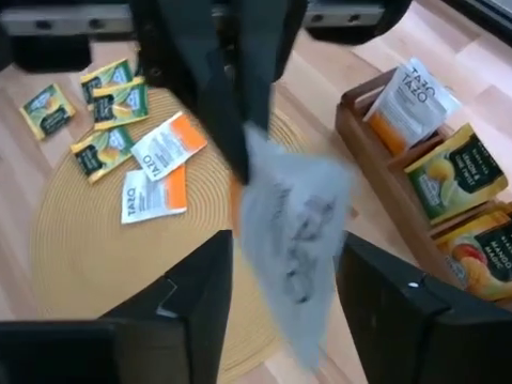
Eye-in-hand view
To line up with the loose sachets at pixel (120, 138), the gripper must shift left.
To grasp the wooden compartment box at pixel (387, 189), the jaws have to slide right.
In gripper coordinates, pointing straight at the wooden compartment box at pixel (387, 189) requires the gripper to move down.
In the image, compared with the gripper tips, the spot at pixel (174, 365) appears lower.
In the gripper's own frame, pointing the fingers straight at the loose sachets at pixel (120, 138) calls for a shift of 18.7 centimetres to the left and 4.1 centimetres down.
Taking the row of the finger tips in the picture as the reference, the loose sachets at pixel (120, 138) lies above it.
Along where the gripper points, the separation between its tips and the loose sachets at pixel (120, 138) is 34.7 centimetres.
